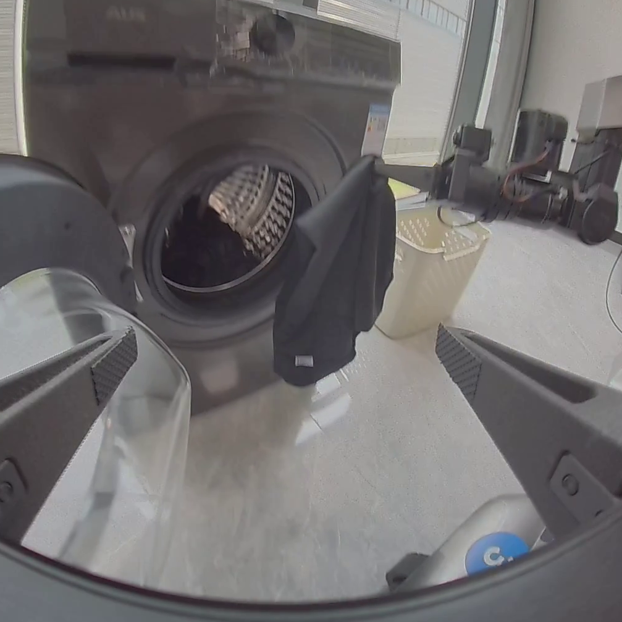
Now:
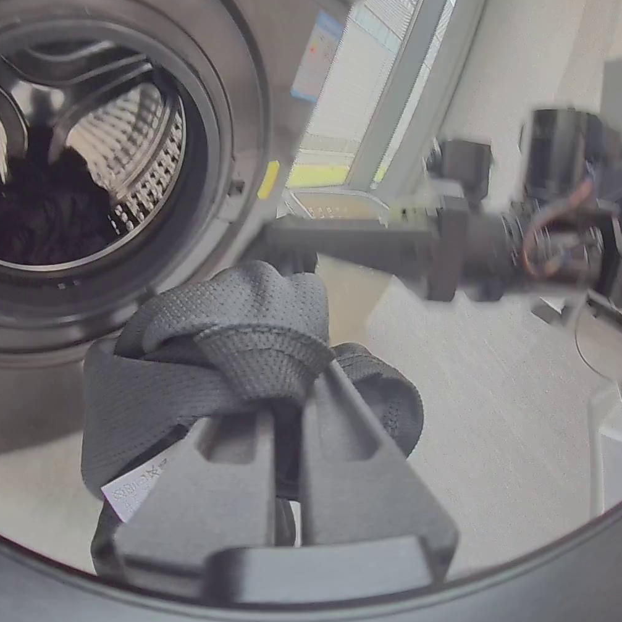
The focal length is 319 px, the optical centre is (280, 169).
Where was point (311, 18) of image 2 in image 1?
[365, 111]
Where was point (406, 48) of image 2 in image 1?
[467, 50]
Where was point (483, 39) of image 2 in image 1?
[542, 22]
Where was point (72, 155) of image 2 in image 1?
[211, 212]
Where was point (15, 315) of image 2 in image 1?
[206, 318]
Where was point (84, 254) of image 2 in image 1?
[237, 276]
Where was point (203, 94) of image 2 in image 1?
[304, 176]
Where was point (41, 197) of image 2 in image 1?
[205, 245]
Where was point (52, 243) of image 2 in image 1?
[216, 273]
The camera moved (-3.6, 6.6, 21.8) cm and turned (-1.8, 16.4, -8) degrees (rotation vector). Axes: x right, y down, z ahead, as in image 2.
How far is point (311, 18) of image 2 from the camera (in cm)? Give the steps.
Match in image 1: (365, 111)
Lens distortion: too large to triangulate
Depth by eye ≈ 35.6 cm
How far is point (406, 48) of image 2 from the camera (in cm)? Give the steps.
Match in image 1: (467, 50)
Lens distortion: too large to triangulate
Depth by eye ≈ 184.3 cm
